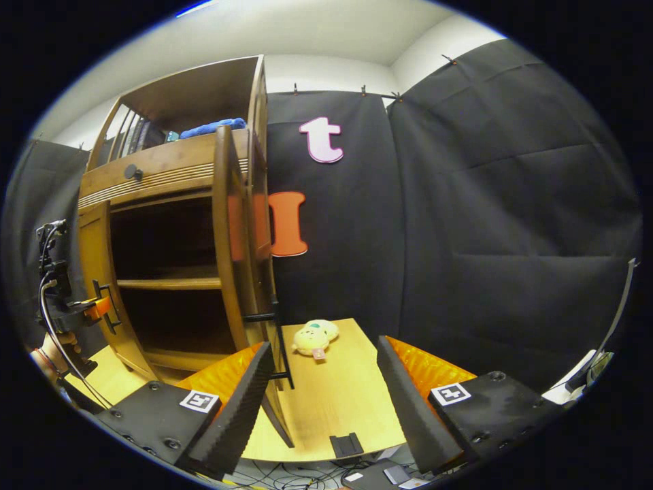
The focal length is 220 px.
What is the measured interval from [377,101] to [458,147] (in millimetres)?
661

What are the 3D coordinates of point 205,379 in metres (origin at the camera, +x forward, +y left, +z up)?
(0.080, 0.064, -0.081)

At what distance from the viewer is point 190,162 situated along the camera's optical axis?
376 mm

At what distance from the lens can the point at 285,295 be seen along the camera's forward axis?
1.049 meters

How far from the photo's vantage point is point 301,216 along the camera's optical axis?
1.025 meters

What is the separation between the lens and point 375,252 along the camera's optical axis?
1.059m

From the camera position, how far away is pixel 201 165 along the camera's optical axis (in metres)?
0.381

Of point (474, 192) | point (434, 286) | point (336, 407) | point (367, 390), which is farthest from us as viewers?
point (434, 286)

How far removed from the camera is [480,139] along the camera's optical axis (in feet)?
1.861

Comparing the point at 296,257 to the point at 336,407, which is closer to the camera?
the point at 336,407

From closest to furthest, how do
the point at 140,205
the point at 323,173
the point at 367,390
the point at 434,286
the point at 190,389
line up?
the point at 190,389, the point at 140,205, the point at 367,390, the point at 434,286, the point at 323,173

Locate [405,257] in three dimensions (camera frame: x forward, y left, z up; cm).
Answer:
(106.2, -40.7, -7.2)

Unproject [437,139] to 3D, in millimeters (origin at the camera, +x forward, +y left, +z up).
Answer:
(787, -511, 552)

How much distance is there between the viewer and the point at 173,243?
2.512ft

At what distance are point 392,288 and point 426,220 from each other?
0.429m

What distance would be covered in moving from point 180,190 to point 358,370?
2.489 ft

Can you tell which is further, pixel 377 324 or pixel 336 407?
pixel 377 324

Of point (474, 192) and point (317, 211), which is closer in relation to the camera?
point (474, 192)

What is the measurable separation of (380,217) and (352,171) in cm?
30.0

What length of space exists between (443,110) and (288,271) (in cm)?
116.8

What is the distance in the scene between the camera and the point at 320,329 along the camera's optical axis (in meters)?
0.781

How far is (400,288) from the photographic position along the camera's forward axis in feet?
3.462

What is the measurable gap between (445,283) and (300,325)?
72.1cm
